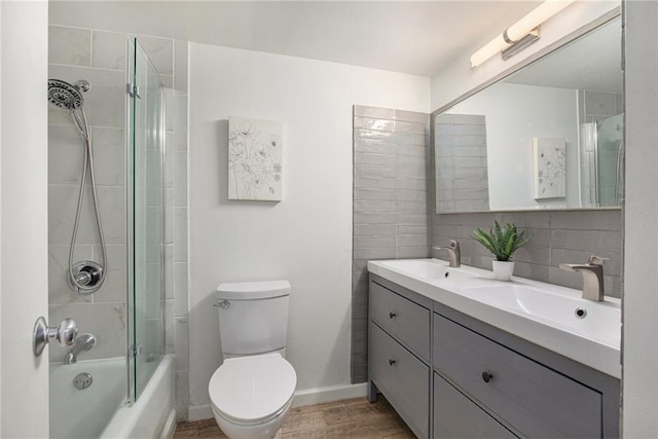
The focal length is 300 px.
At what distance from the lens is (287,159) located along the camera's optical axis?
1954 millimetres

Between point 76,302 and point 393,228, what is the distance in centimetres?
192

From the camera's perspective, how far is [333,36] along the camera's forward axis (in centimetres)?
174

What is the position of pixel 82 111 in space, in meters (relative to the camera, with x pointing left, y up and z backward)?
(1.30, 0.57, -1.60)

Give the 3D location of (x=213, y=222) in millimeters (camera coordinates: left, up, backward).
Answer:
(702, -19, -1841)

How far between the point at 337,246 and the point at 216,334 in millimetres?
928

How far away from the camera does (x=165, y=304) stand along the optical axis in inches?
69.7

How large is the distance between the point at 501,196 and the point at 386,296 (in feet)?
2.78

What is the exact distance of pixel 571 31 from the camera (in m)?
1.29

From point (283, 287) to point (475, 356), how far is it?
1.04 metres

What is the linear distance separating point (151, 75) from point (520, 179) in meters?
1.98

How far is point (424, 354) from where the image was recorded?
4.65 ft

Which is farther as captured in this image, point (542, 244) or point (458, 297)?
point (542, 244)

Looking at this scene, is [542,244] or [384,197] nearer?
[542,244]

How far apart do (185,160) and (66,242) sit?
741 millimetres

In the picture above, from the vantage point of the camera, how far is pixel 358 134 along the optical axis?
2.07 metres

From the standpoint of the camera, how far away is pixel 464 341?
1.16 m

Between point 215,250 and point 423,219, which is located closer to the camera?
point 215,250

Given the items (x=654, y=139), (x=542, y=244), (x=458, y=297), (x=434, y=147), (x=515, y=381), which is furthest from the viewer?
(x=434, y=147)

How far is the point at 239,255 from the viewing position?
1.87 meters

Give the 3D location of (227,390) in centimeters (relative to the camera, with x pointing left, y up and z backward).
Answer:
(44, -74, -132)

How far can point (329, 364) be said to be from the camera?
6.64 ft

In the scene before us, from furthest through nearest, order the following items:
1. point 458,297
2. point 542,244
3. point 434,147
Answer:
point 434,147 > point 542,244 > point 458,297
